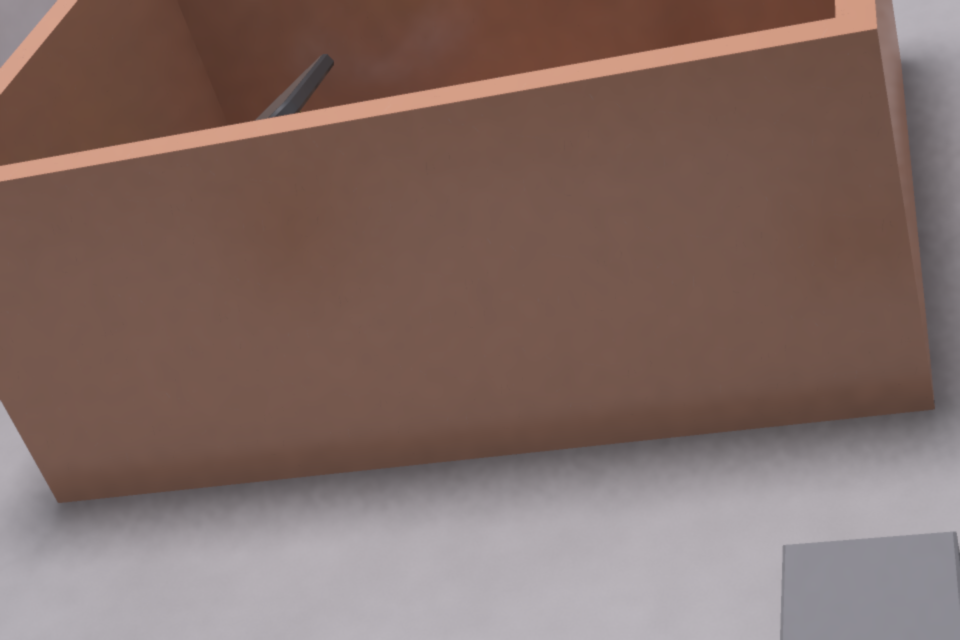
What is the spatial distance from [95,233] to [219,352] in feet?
0.239

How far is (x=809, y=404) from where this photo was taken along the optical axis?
652 mm

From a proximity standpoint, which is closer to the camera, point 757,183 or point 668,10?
point 757,183

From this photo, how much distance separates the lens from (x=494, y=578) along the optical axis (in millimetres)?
634

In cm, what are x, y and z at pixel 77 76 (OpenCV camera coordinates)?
(-19.9, -12.0, 79.8)

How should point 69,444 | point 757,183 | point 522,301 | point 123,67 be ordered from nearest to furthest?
1. point 757,183
2. point 522,301
3. point 69,444
4. point 123,67

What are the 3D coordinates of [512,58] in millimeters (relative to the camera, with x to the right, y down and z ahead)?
(18, -146, 902)

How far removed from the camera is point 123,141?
0.834 metres

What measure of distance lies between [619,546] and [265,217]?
0.624 ft

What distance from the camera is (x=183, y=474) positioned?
733mm

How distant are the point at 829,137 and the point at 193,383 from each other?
29.2 centimetres

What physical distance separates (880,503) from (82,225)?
33.5 centimetres

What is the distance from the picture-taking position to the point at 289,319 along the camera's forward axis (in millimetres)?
669

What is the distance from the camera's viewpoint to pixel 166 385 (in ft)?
2.305

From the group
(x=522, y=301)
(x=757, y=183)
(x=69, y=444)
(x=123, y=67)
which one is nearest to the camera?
(x=757, y=183)

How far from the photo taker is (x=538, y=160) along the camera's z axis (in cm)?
60.4

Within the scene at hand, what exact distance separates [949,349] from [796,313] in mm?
86

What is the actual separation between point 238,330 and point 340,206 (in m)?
0.082

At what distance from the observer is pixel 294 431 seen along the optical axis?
707mm

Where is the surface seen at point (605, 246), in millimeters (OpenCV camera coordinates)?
(48, -28, 622)

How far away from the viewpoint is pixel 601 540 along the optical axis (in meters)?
0.635

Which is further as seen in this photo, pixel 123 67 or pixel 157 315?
pixel 123 67
